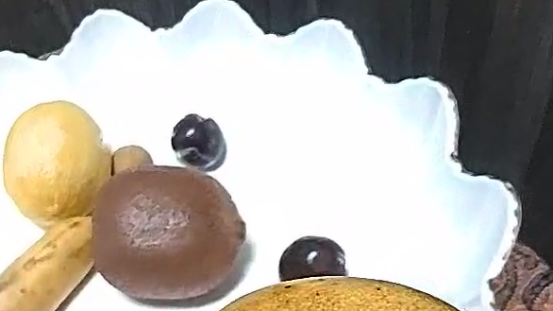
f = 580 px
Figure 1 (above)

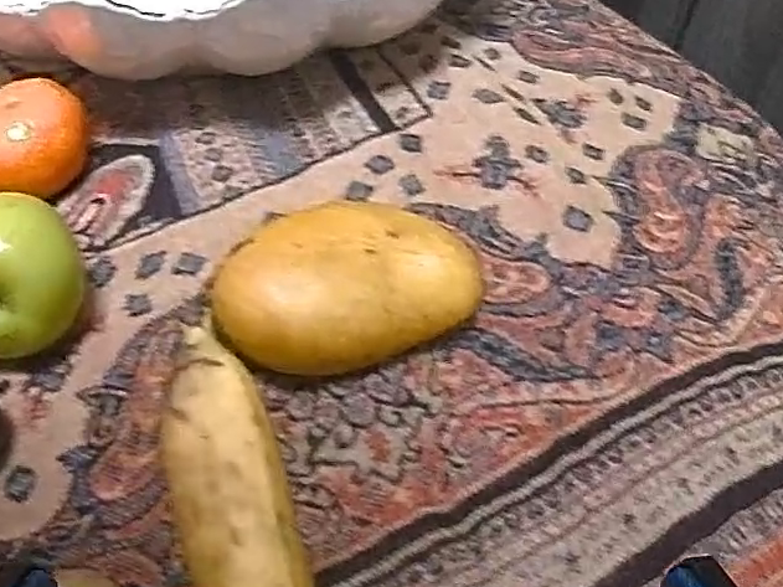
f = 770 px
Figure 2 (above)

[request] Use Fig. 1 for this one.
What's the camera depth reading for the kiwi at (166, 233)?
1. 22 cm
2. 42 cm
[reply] 1
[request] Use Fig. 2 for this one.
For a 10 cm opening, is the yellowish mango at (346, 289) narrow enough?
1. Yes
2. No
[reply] 1
